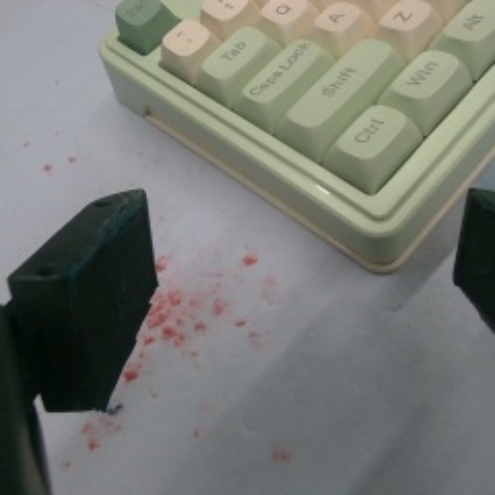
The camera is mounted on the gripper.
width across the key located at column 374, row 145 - 2.2 centimetres.
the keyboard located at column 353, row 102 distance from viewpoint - 12.5 centimetres.
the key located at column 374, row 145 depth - 11.5 centimetres.
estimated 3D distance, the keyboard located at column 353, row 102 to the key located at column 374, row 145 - 1.8 centimetres.
